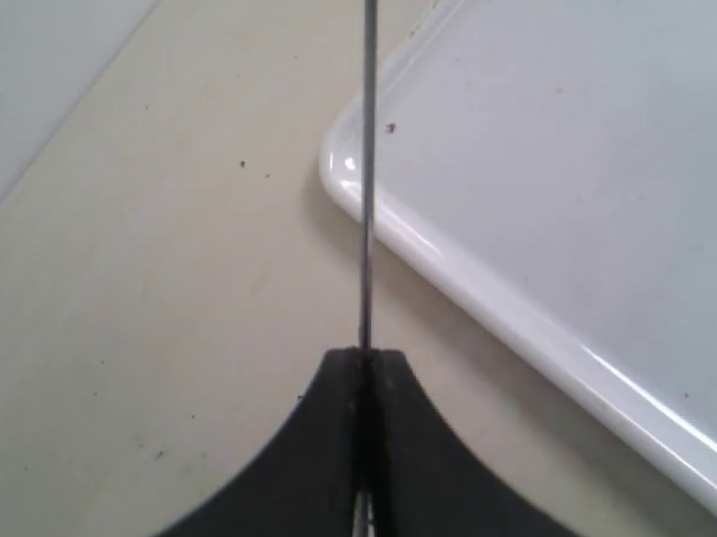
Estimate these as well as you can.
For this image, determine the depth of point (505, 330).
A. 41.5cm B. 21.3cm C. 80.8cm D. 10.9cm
B. 21.3cm

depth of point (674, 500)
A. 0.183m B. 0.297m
A. 0.183m

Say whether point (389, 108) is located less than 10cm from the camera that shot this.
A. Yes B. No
B. No

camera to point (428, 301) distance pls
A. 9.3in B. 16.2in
A. 9.3in

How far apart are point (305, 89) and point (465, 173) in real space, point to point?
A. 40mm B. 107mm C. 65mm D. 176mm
B. 107mm

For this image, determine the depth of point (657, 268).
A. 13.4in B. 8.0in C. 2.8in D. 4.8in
B. 8.0in

